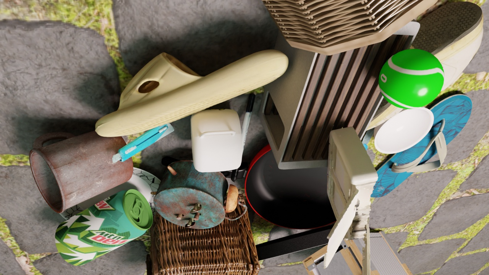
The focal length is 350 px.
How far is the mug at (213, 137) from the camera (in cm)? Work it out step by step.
Opposite edges: (216, 109), (216, 171)
Actual span parallel to the image plane: about 9.2 cm
Apparent span = 171 - 109 = 62 px
Distance from the camera = focal length * actual span / apparent span = 350 * 9.2 / 62 = 51.9 cm
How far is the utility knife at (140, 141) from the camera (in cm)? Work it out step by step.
Opposite edges: (112, 160), (171, 124)
Actual span parallel to the image plane: about 9.9 cm
Apparent span = sqrt((171 - 112)^2 + (160 - 124)^2) = 69 px
Distance from the camera = focal length * actual span / apparent span = 350 * 9.9 / 69 = 50.2 cm
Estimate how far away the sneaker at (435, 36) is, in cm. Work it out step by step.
Opposite edges: (478, 6), (367, 129)
Actual span parallel to the image plane: about 25.6 cm
Apparent span = sqrt((478 - 367)^2 + (129 - 6)^2) = 166 px
Distance from the camera = focal length * actual span / apparent span = 350 * 25.6 / 166 = 54.0 cm
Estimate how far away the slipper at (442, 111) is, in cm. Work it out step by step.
Opposite edges: (469, 97), (371, 195)
Actual span parallel to the image plane: about 28.2 cm
Apparent span = sqrt((469 - 371)^2 + (195 - 97)^2) = 139 px
Distance from the camera = focal length * actual span / apparent span = 350 * 28.2 / 139 = 71.0 cm
